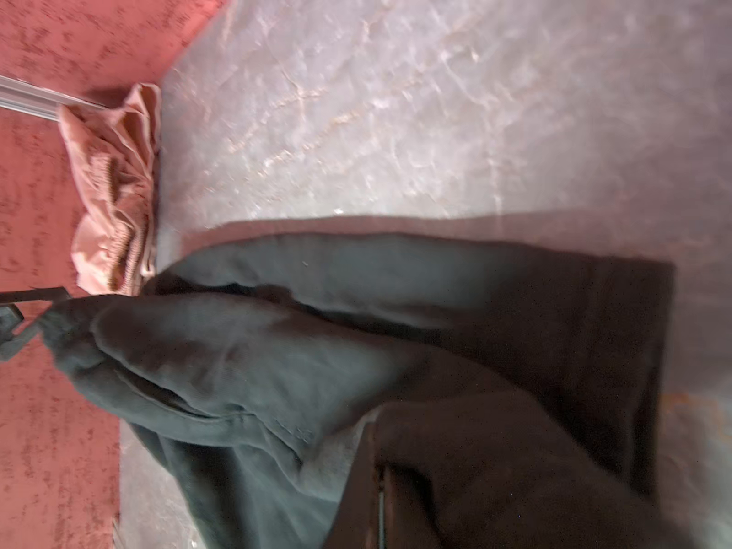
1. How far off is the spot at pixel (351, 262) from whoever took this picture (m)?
0.189 meters
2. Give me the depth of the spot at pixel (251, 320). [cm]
21.9 centimeters
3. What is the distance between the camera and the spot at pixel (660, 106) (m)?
0.105 meters
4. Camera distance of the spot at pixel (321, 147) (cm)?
22.1 centimeters
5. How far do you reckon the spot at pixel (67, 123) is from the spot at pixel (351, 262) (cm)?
55.1 centimeters
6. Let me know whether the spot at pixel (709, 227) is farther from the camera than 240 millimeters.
No
